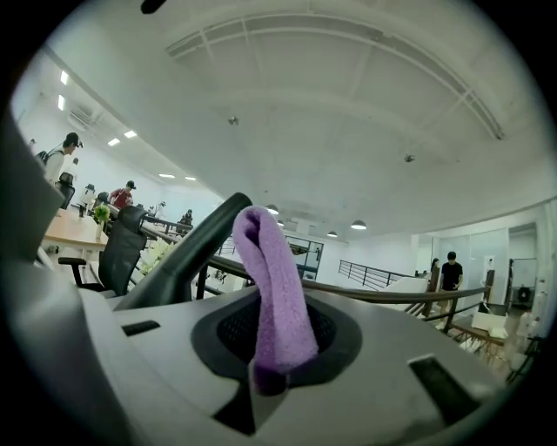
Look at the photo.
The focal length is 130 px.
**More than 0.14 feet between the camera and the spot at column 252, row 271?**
yes

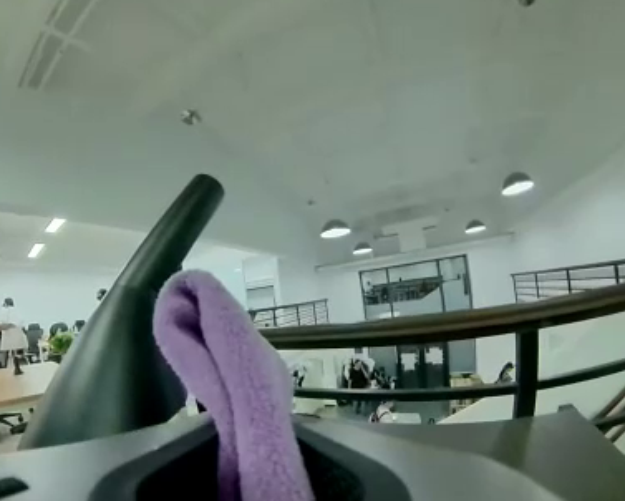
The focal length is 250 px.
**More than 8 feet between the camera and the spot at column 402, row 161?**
yes

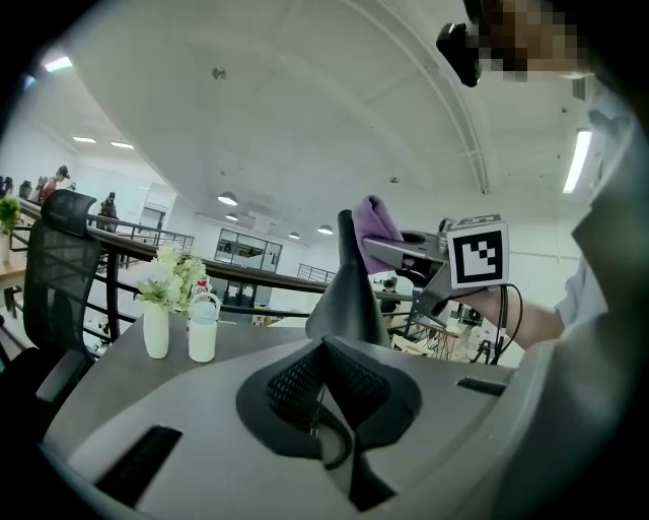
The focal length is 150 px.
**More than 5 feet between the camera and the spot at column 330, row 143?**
yes

